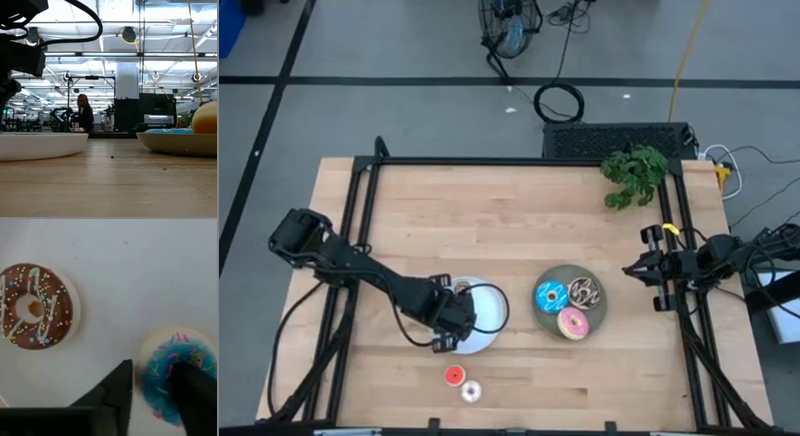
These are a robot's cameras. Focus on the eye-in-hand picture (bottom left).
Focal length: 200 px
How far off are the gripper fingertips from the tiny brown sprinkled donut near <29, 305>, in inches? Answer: 2.9in
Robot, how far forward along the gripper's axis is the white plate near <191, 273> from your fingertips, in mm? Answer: 12mm
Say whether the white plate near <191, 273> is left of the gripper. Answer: no
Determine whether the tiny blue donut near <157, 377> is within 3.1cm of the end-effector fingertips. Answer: yes
